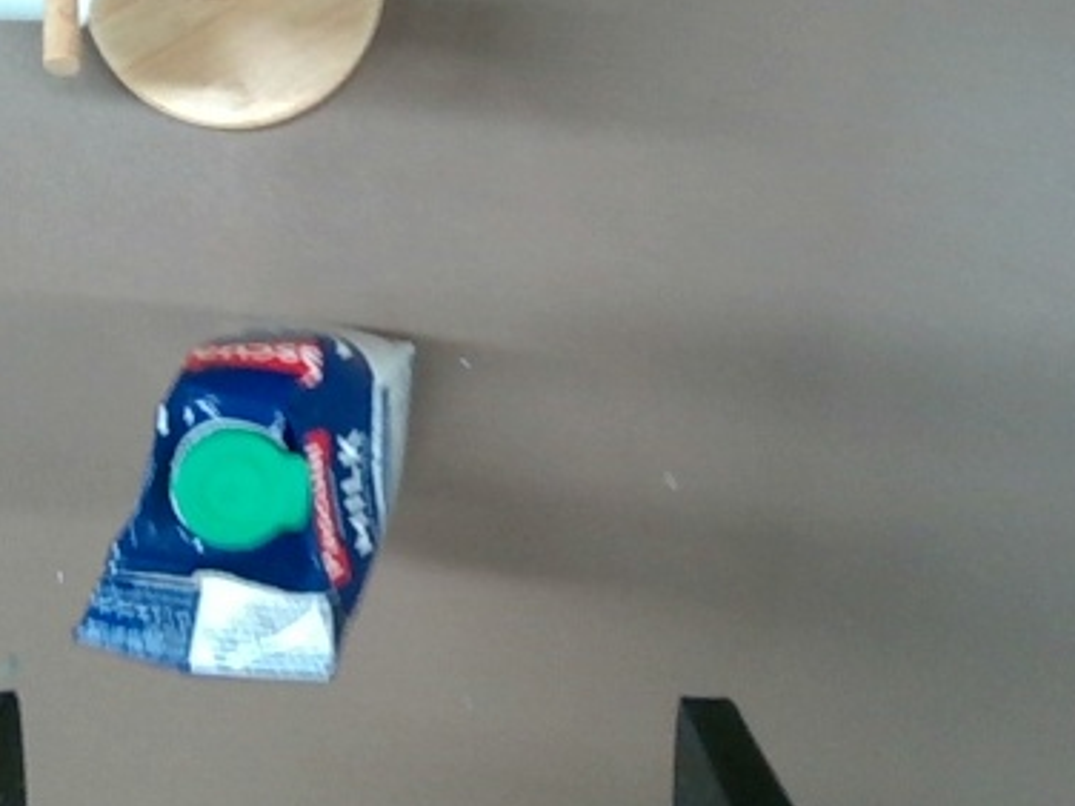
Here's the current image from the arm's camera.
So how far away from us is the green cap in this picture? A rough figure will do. about 29 centimeters
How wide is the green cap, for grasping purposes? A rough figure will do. about 4 centimeters
